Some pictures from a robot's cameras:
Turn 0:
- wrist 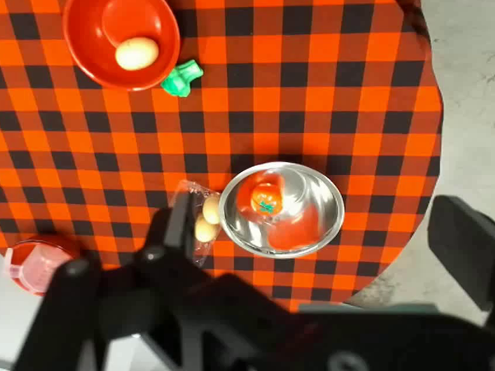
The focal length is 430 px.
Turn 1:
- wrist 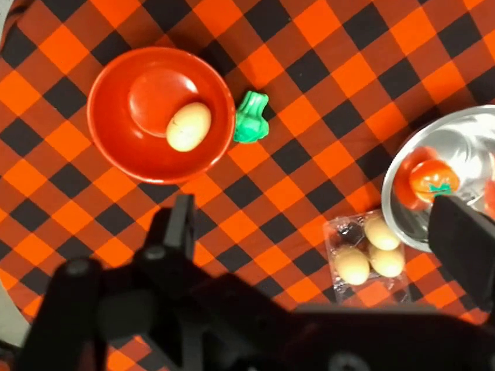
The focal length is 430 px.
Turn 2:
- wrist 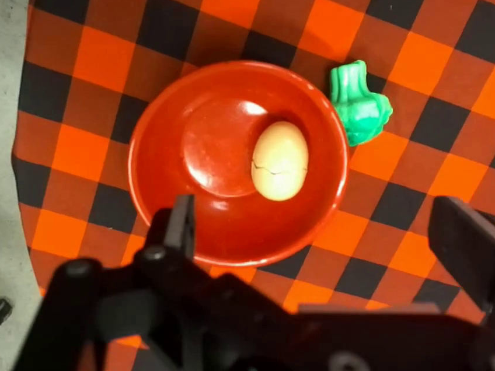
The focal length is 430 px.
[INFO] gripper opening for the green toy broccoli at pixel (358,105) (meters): 0.033
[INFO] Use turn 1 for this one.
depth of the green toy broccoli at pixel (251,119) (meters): 0.487
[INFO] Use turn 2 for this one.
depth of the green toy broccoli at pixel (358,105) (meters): 0.313
